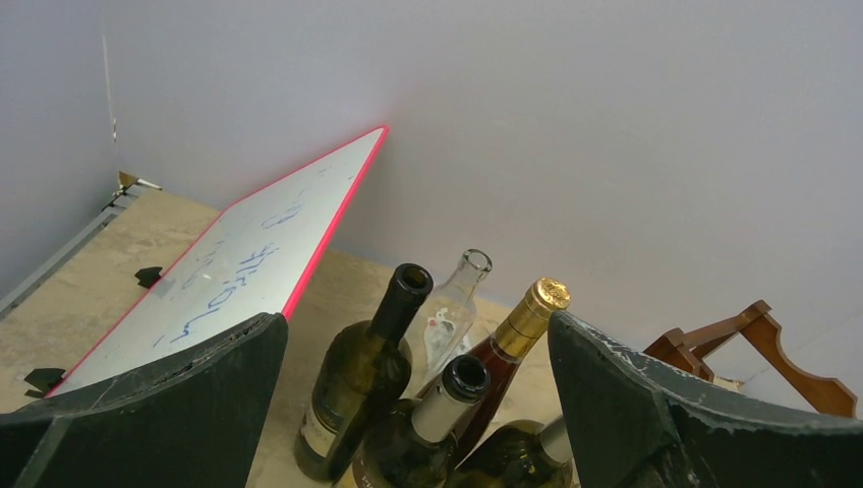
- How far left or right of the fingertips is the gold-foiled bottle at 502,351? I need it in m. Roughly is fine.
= 0.06 to the right
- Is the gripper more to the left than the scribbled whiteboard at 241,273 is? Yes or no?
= No
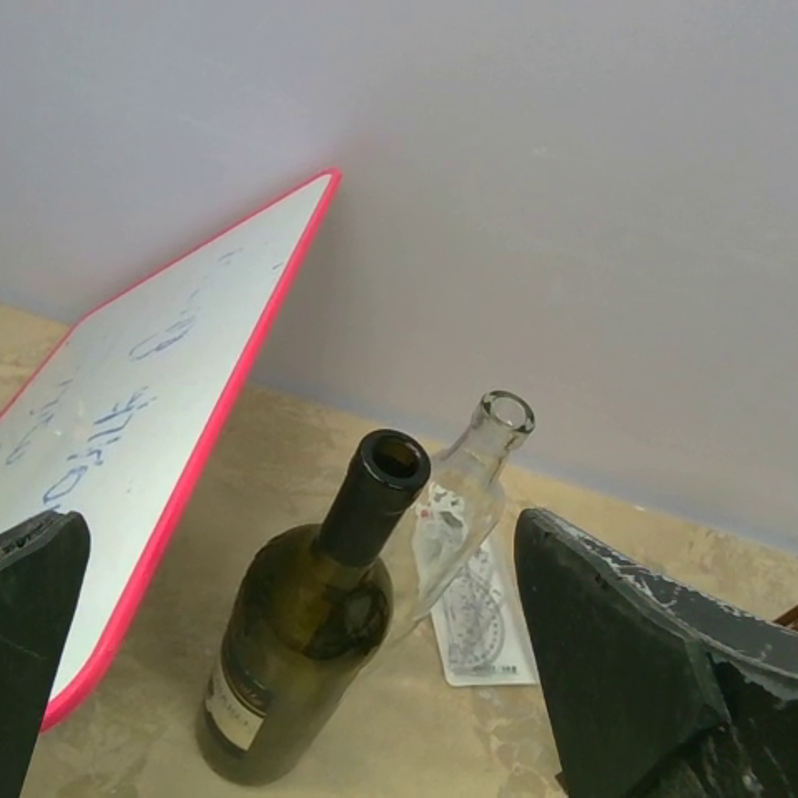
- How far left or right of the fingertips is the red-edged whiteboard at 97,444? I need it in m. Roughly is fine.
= 0.11 to the left
